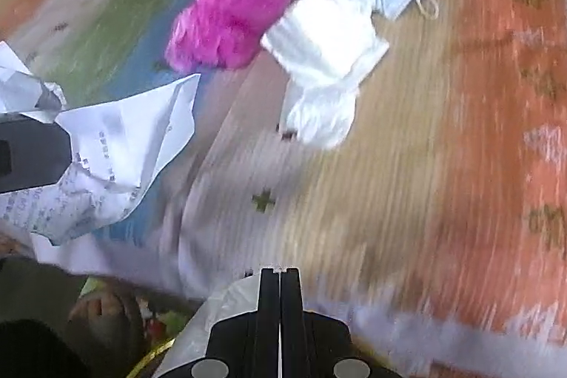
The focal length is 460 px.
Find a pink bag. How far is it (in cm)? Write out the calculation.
Location: (223, 15)
Opposite edges: (191, 1), (262, 48)
Apparent size = √((262 − 191)² + (48 − 1)²) = 85 px
True size ≈ 7.4 cm
Depth = focal length × true size / apparent size = 460 × 7.4 / 85 = 40.0 cm
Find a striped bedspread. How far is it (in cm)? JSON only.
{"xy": [538, 149], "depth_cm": 29.3}
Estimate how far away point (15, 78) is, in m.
0.106
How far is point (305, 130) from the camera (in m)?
0.326
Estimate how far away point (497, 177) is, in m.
0.286
